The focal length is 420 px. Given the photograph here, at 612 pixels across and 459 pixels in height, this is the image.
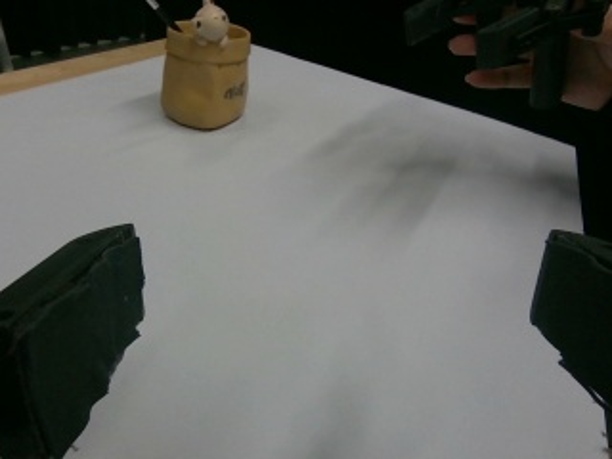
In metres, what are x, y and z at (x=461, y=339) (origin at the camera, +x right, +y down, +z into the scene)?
(0.086, 0.061, 0.231)

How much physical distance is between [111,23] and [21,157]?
245.1 cm

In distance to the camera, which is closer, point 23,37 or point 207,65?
point 207,65

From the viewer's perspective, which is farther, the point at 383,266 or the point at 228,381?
the point at 383,266

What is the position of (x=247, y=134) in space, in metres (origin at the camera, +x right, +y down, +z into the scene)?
(-0.054, -0.088, 0.384)

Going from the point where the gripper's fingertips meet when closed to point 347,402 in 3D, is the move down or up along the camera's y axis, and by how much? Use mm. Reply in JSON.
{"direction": "down", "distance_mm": 72}

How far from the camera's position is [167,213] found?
27.3cm

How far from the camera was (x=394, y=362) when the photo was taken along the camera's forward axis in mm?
211

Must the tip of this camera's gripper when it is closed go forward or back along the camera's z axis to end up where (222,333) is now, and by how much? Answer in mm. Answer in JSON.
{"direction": "forward", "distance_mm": 94}

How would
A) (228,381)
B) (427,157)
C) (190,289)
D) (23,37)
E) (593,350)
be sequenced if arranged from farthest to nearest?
(23,37) > (427,157) > (190,289) > (228,381) > (593,350)

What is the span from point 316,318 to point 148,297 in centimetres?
9.0

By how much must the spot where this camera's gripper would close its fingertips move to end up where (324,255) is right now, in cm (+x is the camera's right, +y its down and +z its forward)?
(0.4, 1.0, 15.4)

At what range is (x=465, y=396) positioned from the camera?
0.664 ft

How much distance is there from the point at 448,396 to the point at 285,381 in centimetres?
7.9

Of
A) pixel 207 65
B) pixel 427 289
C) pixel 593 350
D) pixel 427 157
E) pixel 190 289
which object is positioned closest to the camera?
pixel 593 350

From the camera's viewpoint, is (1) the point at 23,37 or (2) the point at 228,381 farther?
(1) the point at 23,37

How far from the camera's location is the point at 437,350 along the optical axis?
0.222 metres

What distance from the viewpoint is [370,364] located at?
207 millimetres

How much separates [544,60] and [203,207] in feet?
0.925

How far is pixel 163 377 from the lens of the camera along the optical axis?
18.2cm

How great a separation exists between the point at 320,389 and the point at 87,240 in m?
0.141

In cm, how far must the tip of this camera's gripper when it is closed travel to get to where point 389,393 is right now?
11.4

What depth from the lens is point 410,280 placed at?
0.262 metres

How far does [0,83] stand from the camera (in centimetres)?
43.4

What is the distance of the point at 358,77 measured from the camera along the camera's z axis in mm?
575

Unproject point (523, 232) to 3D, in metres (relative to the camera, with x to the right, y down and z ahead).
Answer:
(0.172, 0.002, 0.331)

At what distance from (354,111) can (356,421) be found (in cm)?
36.7
